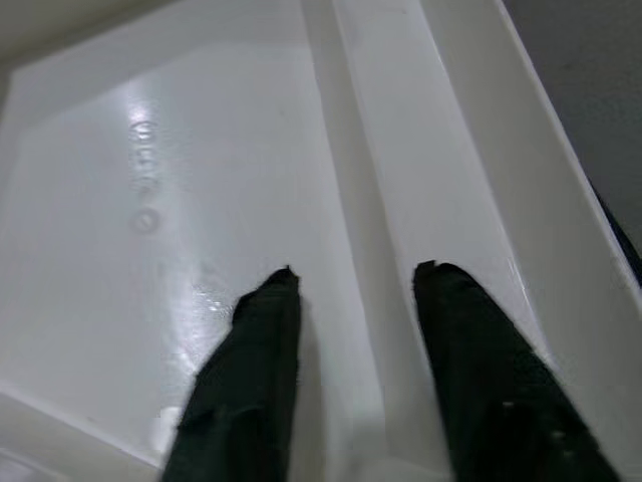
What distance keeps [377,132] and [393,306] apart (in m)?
0.058

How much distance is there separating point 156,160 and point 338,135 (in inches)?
2.47

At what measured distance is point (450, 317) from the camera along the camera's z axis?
0.266 ft

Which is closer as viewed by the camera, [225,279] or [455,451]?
[455,451]

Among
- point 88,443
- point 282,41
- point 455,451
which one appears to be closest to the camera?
point 455,451

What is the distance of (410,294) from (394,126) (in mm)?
57

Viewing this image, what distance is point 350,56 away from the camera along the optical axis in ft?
0.481

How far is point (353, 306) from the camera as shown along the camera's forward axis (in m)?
0.113

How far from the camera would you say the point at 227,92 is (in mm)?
148

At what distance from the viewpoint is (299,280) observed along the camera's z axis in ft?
0.377

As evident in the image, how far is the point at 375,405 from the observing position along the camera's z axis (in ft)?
0.335

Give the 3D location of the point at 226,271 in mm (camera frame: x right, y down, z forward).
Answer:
(-28, 11, 123)

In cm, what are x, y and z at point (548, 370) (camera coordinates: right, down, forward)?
(3.7, 2.2, 6.6)

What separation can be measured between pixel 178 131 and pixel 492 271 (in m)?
0.112

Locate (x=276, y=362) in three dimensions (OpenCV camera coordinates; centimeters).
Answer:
(-0.8, 2.2, 7.0)

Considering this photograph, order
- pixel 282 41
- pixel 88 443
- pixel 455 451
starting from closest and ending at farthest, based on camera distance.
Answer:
pixel 455 451
pixel 88 443
pixel 282 41

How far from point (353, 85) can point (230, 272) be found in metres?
0.077

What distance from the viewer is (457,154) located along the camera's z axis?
0.128 metres

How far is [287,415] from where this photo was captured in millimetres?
71

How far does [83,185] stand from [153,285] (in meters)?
0.047

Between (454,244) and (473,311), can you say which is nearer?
(473,311)

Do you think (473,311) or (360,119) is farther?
(360,119)

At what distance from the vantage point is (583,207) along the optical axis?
10.3cm
